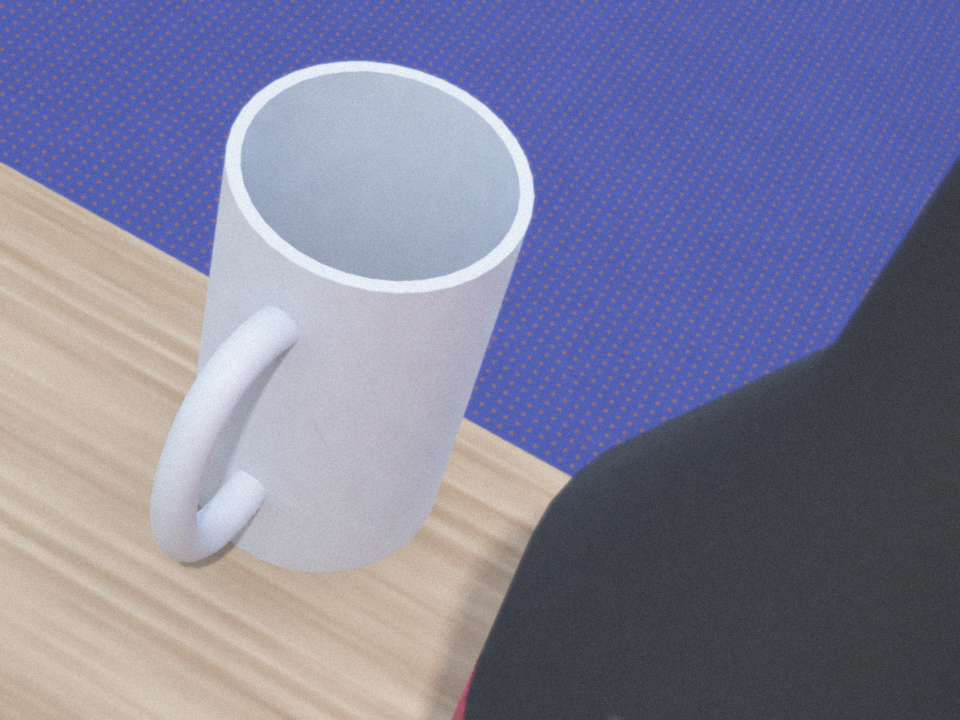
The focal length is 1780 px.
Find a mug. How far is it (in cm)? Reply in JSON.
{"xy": [331, 336], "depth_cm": 37.1}
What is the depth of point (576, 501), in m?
0.236
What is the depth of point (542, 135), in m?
1.761
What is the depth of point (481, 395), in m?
1.551
